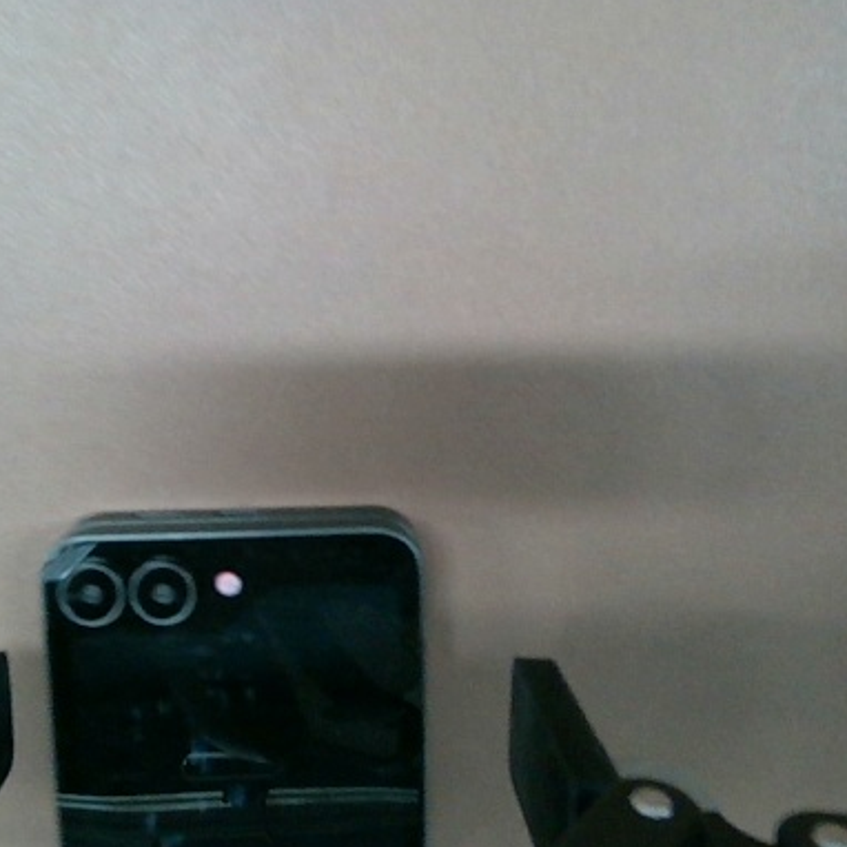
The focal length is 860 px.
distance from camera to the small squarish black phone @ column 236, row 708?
Around 16.2cm

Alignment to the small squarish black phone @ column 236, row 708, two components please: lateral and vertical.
0.6cm to the left / 0.5cm down

